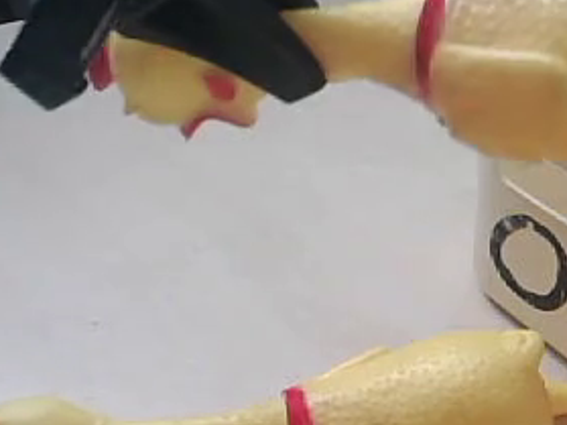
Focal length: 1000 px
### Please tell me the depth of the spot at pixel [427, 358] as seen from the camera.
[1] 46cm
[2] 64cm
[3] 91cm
[1] 46cm

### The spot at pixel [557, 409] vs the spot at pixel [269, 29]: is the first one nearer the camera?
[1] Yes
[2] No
[2] No

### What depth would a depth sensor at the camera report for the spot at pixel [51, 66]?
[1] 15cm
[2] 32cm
[2] 32cm

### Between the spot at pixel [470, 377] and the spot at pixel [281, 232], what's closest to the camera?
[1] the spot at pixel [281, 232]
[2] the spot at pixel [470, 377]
[2] the spot at pixel [470, 377]

